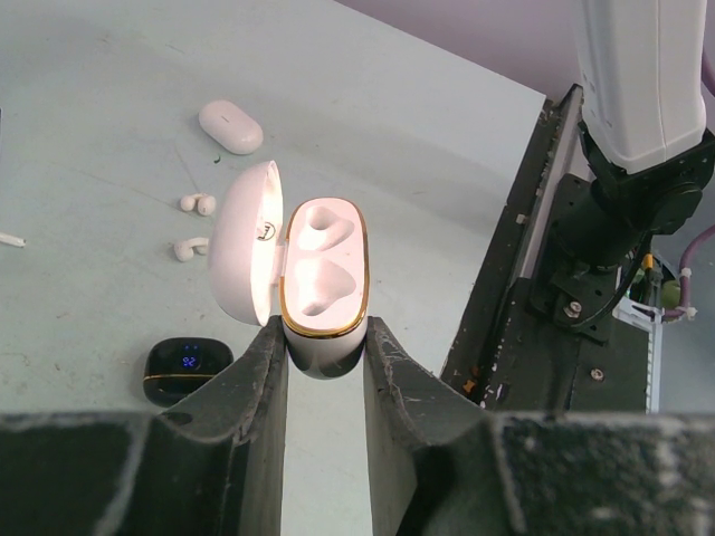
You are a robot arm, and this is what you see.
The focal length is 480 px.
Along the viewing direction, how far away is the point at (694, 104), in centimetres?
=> 28.9 centimetres
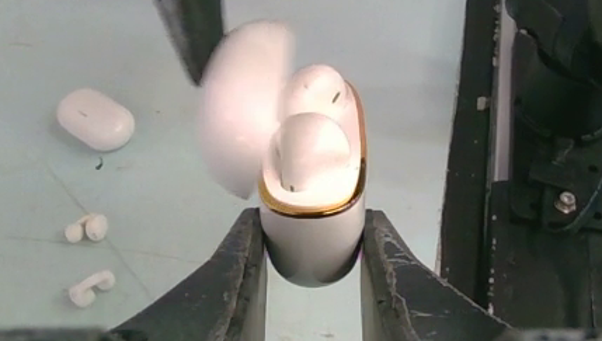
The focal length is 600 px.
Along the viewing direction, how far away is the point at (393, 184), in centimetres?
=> 42.4 centimetres
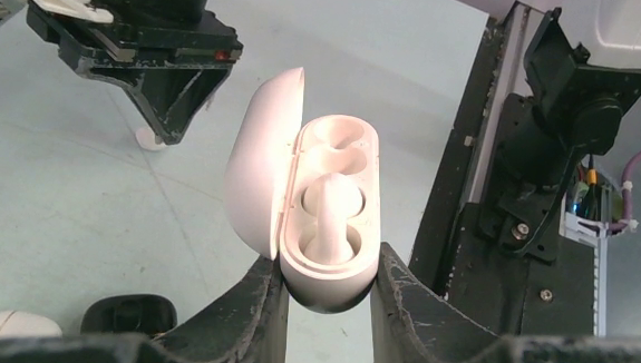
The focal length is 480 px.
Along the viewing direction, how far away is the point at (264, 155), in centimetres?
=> 11.3 centimetres
